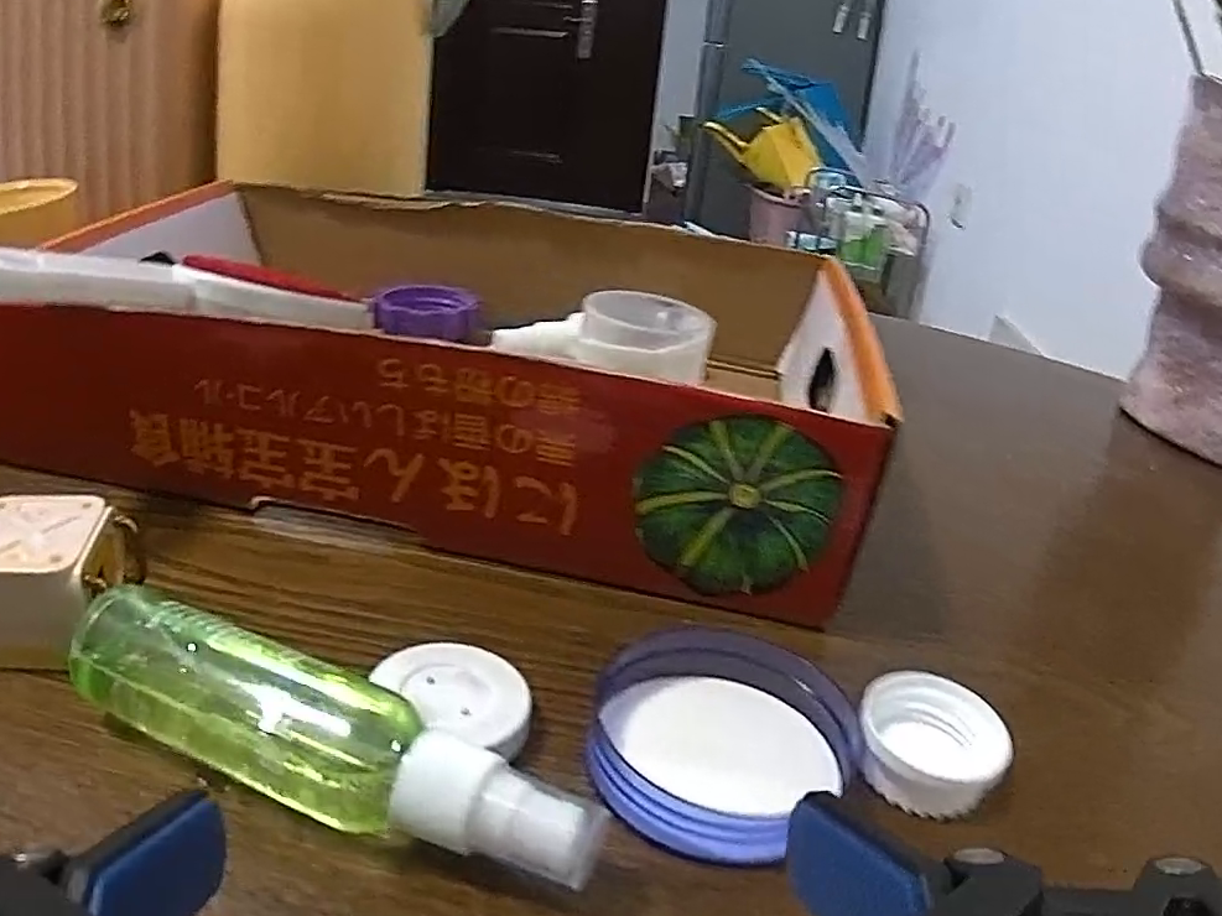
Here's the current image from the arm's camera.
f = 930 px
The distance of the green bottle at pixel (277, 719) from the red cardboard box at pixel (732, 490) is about 13.9 centimetres.
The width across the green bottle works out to 3.1 centimetres.
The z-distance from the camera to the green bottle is 18.5 centimetres.
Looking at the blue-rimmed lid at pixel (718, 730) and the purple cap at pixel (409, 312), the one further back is the purple cap.
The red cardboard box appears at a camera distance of 25.2 centimetres.
